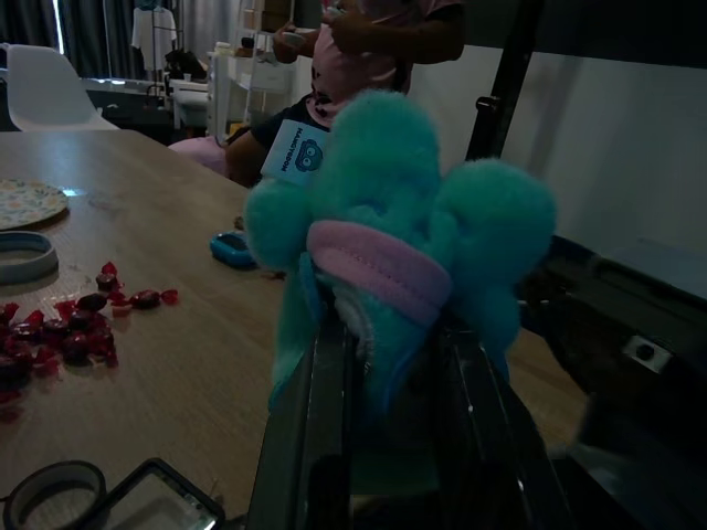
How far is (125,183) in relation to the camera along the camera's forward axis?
726 millimetres

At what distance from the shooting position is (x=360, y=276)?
0.09 metres

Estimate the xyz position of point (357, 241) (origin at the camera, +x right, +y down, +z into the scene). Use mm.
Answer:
(0, -5, 89)

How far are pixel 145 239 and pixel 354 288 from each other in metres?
0.54

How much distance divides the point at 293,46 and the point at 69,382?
113.4 centimetres

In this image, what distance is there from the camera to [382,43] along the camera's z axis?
3.415ft

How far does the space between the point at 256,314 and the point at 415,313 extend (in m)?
0.38

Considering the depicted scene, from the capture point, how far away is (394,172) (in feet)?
0.32

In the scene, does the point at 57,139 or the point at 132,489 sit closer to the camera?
the point at 132,489

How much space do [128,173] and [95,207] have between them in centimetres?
16.5

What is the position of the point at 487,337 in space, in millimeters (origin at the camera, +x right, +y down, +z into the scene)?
(29, 15, 98)

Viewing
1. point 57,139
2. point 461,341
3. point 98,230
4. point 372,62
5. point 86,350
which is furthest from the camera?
point 372,62

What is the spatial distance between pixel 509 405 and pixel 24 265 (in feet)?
1.66

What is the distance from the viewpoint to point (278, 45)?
122.3cm

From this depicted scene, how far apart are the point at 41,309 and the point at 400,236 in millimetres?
430

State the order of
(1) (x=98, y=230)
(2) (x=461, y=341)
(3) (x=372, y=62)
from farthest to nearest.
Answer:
(3) (x=372, y=62) > (1) (x=98, y=230) > (2) (x=461, y=341)

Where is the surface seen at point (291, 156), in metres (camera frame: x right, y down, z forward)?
(-0.016, -0.028, 0.111)

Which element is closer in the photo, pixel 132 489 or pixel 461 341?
pixel 461 341

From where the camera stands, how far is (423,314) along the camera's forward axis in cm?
8.7

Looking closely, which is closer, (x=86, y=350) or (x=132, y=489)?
(x=132, y=489)

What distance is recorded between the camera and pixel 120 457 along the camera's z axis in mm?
280

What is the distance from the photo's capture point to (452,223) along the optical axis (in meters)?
0.10

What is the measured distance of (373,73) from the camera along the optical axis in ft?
3.65
